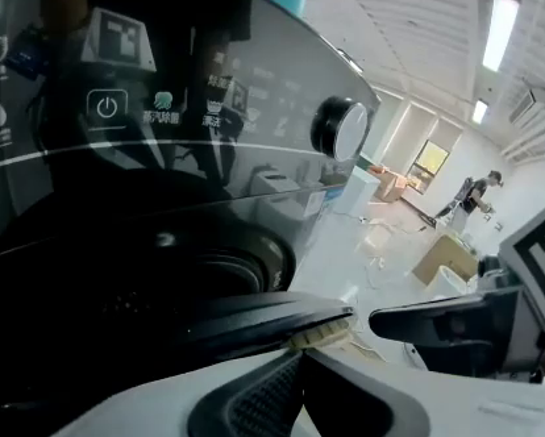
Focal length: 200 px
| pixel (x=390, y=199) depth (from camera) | 4.12 meters |
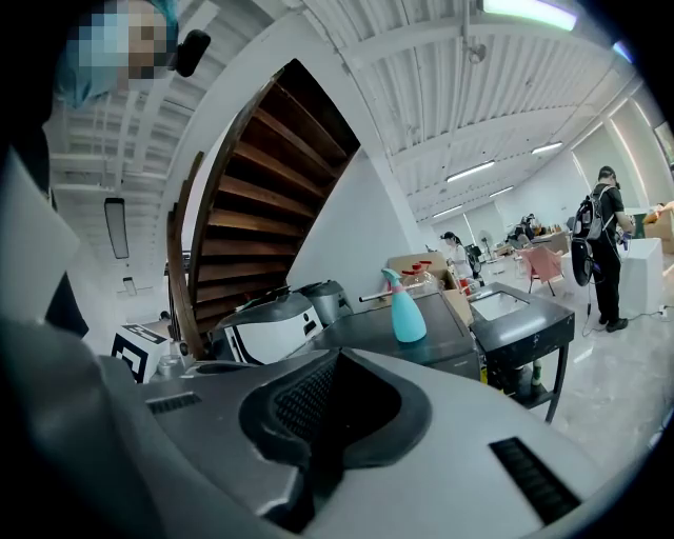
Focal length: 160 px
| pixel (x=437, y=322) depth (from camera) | 0.40 meters |
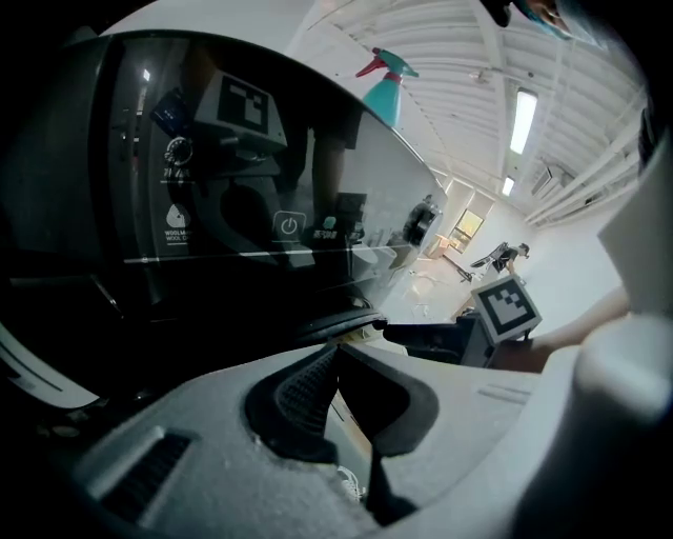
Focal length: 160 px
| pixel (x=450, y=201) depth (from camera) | 4.46 meters |
